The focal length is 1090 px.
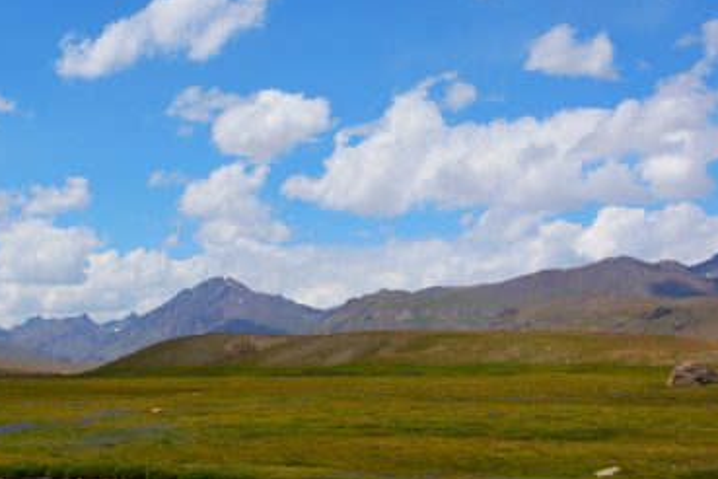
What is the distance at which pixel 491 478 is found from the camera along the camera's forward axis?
60395 mm

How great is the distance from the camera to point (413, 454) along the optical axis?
69537 mm

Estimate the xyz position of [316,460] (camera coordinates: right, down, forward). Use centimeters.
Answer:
(-276, 1397, 6916)

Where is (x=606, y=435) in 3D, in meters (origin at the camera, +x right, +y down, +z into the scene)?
(17.76, 14.14, 80.15)

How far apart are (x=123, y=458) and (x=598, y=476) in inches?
1199

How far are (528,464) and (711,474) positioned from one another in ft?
33.5

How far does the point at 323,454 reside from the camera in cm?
7099

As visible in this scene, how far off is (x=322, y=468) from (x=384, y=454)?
18.7 ft

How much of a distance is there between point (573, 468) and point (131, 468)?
26322mm

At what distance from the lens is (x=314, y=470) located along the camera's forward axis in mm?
64517

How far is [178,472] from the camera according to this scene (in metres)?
64.7

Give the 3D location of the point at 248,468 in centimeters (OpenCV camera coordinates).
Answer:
(-663, 1360, 6481)

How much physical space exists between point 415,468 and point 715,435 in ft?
84.1

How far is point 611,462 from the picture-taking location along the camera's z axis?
214ft

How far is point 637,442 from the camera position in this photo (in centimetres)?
7544

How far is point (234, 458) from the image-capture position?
70629 mm

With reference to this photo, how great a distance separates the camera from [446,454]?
68953mm
